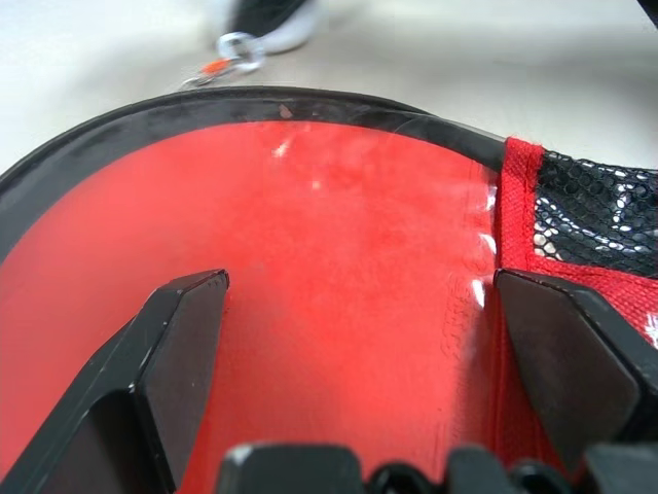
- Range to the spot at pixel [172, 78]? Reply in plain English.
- From the viewpoint of this photo, the spot at pixel [172, 78] is 193 millimeters away.
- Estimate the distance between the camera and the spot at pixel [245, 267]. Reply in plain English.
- The spot at pixel [245, 267] sits 115 millimeters from the camera.
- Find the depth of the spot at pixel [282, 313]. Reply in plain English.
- As far as I can tell, the spot at pixel [282, 313] is 107 millimeters from the camera.
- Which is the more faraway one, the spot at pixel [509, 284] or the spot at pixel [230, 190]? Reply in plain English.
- Of the spot at pixel [509, 284] and the spot at pixel [230, 190], the one sitting further away is the spot at pixel [230, 190].
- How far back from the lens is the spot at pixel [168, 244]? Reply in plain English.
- The distance between the lens and the spot at pixel [168, 244] is 121 millimeters.
